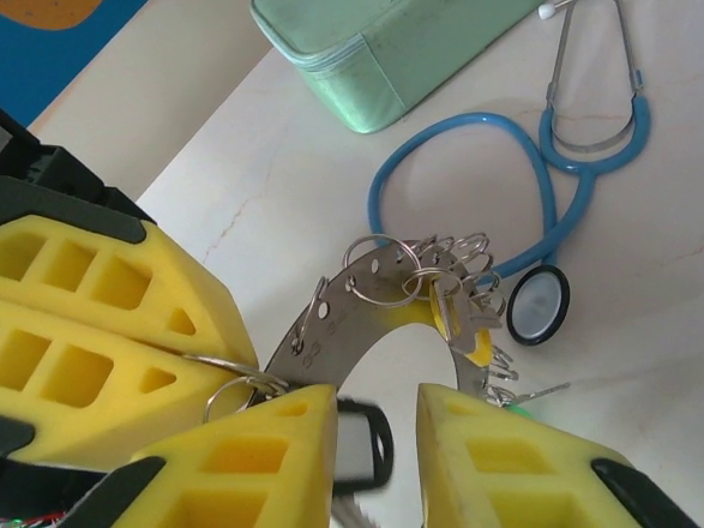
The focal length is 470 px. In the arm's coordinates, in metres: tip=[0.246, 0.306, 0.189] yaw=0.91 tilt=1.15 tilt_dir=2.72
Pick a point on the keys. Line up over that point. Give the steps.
Keys: at (457, 300)
Where the gripper would land: (549, 506)
Gap right in the picture ≈ 0.009 m (measured parallel to the ground, though from here the point appears left of the landing spot)
Gap up in the picture ≈ 0.037 m
Picture right, in the arm's axes = (cos(yaw), sin(yaw)) = (cos(0.91), sin(0.91)) = (0.614, 0.790)
Picture up, in the arm's axes = (-sin(yaw), cos(yaw)) = (-0.790, 0.614)
Move = gap right * picture right + gap up * picture up = 0.009 * (0.614, 0.790) + 0.037 * (-0.790, 0.614) = (-0.024, 0.030) m
Target = tip + move = (0.246, 0.306) + (-0.024, 0.030) = (0.222, 0.336) m
Length of the move = sqrt((-0.024)^2 + 0.030^2) = 0.038 m
Lined up to begin with (within 0.02 m)? 0.038 >= 0.02, so no
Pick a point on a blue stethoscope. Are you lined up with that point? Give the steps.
Blue stethoscope: at (375, 193)
Where the gripper would land: (549, 506)
Gap right in the picture ≈ -0.088 m
Gap up in the picture ≈ 0.223 m
Picture right, in the arm's axes = (cos(yaw), sin(yaw)) = (cos(0.91), sin(0.91)) = (0.614, 0.790)
Picture up, in the arm's axes = (-sin(yaw), cos(yaw)) = (-0.790, 0.614)
Move = gap right * picture right + gap up * picture up = -0.088 * (0.614, 0.790) + 0.223 * (-0.790, 0.614) = (-0.230, 0.067) m
Target = tip + move = (0.246, 0.306) + (-0.230, 0.067) = (0.016, 0.373) m
Length of the move = sqrt((-0.230)^2 + 0.067^2) = 0.240 m
Lined up (within 0.02 m)? 0.240 >= 0.02, so no
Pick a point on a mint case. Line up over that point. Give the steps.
Mint case: at (397, 12)
Where the gripper would land: (549, 506)
Gap right in the picture ≈ -0.030 m
Gap up in the picture ≈ 0.321 m
Picture right, in the arm's axes = (cos(yaw), sin(yaw)) = (cos(0.91), sin(0.91)) = (0.614, 0.790)
Picture up, in the arm's axes = (-sin(yaw), cos(yaw)) = (-0.790, 0.614)
Move = gap right * picture right + gap up * picture up = -0.030 * (0.614, 0.790) + 0.321 * (-0.790, 0.614) = (-0.272, 0.173) m
Target = tip + move = (0.246, 0.306) + (-0.272, 0.173) = (-0.026, 0.479) m
Length of the move = sqrt((-0.272)^2 + 0.173^2) = 0.322 m
Lined up to begin with (within 0.02 m)? 0.322 >= 0.02, so no
